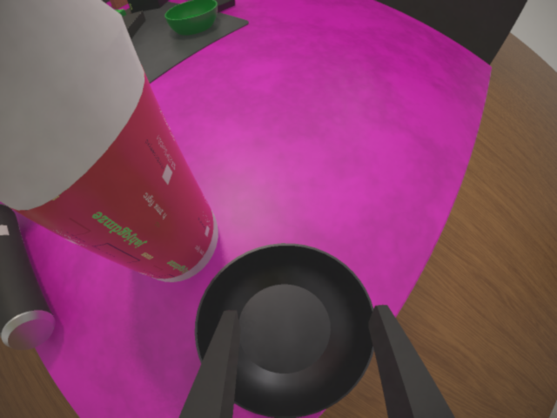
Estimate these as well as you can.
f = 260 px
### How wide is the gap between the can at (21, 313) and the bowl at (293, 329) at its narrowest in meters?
0.131

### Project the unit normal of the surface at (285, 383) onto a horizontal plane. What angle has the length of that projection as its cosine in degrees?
48

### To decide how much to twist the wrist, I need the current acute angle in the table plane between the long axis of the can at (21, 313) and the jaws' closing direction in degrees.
43

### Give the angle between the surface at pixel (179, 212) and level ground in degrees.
90

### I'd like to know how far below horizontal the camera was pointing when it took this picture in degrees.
66

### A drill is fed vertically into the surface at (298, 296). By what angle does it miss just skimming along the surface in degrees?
90

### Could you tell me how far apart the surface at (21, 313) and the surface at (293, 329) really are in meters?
0.194

